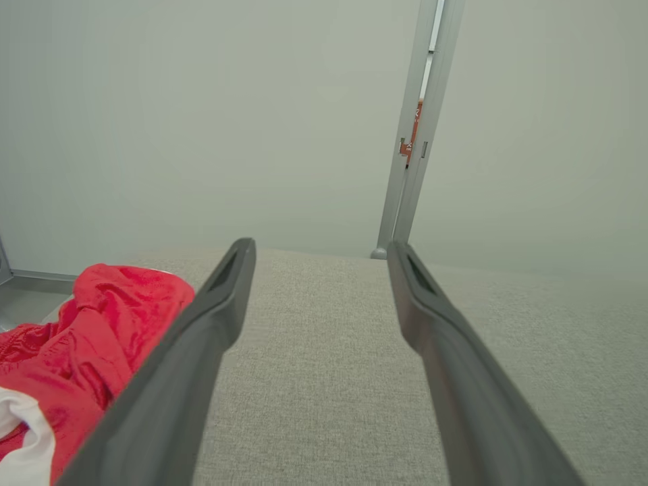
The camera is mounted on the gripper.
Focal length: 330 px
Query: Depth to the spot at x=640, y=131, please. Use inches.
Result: 26.9 inches
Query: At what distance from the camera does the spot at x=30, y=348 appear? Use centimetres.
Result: 26.7 centimetres
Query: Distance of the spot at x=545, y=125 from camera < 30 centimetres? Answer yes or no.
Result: no
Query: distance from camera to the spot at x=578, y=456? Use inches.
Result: 9.5 inches
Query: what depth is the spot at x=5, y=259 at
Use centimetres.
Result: 82.8 centimetres
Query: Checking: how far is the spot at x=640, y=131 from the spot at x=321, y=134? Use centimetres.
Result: 66.9 centimetres
